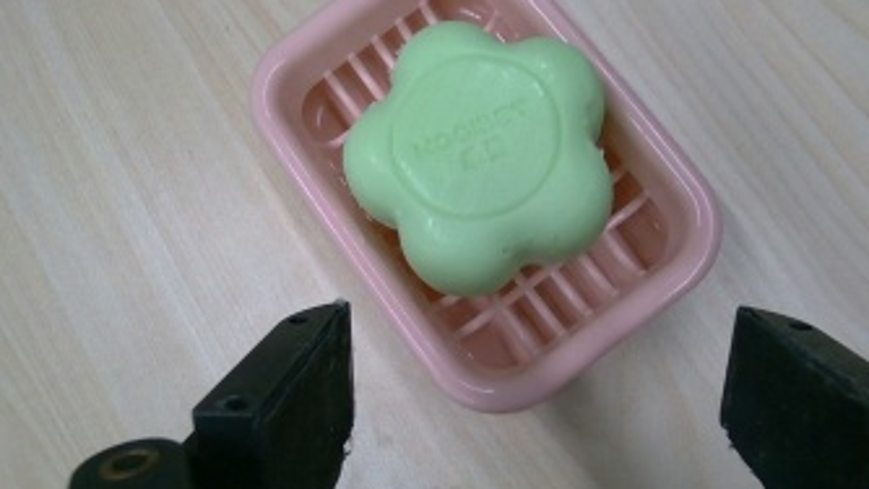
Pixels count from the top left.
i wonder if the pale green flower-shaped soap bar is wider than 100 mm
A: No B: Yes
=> A
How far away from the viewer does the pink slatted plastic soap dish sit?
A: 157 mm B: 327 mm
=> A
